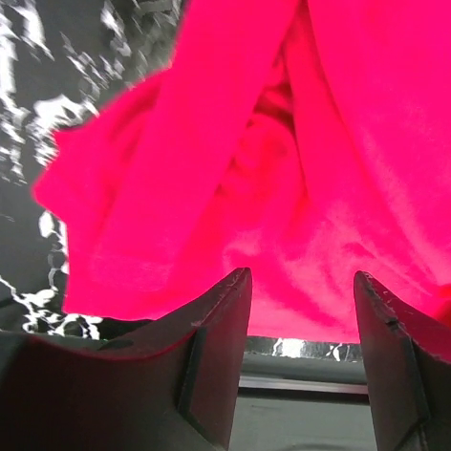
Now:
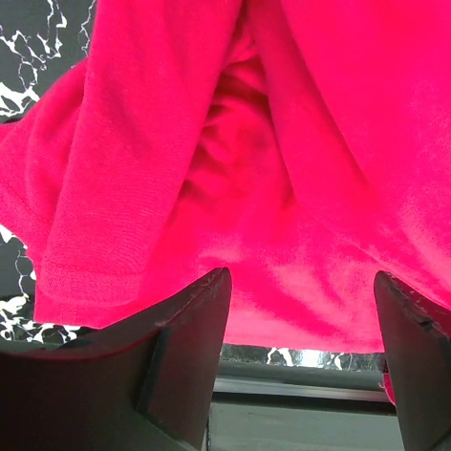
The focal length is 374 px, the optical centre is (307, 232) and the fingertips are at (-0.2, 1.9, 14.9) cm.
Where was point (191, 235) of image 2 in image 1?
[218, 230]
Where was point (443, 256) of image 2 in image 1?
[431, 250]
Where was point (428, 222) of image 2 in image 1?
[419, 220]
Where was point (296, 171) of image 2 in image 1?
[312, 175]
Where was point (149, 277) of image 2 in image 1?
[178, 267]
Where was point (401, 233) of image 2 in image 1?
[398, 229]
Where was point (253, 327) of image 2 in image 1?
[265, 317]
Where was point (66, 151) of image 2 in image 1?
[127, 151]
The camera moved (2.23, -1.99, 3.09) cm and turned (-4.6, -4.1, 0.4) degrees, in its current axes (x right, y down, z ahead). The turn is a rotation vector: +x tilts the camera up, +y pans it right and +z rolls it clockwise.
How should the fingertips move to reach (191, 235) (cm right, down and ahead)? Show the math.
Same point in image 1: (218, 230)
Lens distortion: small
With the camera's turn undone = (218, 230) rotated by (4.6, 4.1, -0.4) degrees = (245, 201)
Parallax in x = 245 − 191 = 54 px
Pixels from centre = 245 − 307 = -62 px
Depth = (focal length × move right − pixels from centre × move ahead) ÷ parallax = (374 × 2.23 − (-62) × 3.09) ÷ 54 = (834.02 − (-191.58)) ÷ 54 = 1025.6 ÷ 54 = 19.0 cm
Right of the camera = (x − centre x) × depth ÷ focal length = (191 − 307) × 19.0 ÷ 374 = -5.9 cm
Down from the camera = (y − centre y) × depth ÷ focal length = (235 − 232) × 19.0 ÷ 374 = 0.2 cm
Offset = (right, down, depth) − fingertips = (-5.9, 0.2, 19.0) − (-0.2, 1.9, 14.9) = (-5.7, -1.7, 4.1) cm
If I closed now, would that point be between the fingertips? no
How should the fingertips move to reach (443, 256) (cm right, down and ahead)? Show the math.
Same point in image 1: (431, 250)
Lens distortion: small
With the camera's turn undone = (431, 250) rotated by (4.6, 4.1, -0.4) degrees = (461, 219)
Parallax in y = 219 − 256 = -37 px
Pixels from centre = 219 − 232 = -13 px
Depth = (focal length × move down − pixels from centre × move ahead) ÷ parallax = (374 × (-1.99) − (-13) × 3.09) ÷ (-37) = (-744.26 − (-40.17)) ÷ (-37) = -704.09 ÷ (-37) = 19.0 cm
Right of the camera = (x − centre x) × depth ÷ focal length = (443 − 307) × 19.0 ÷ 374 = 6.9 cm
Down from the camera = (y − centre y) × depth ÷ focal length = (256 − 232) × 19.0 ÷ 374 = 1.2 cm
Offset = (right, down, depth) − fingertips = (6.9, 1.2, 19.0) − (-0.2, 1.9, 14.9) = (7.1, -0.7, 4.1) cm
If I closed now, would that point be between the fingertips? no
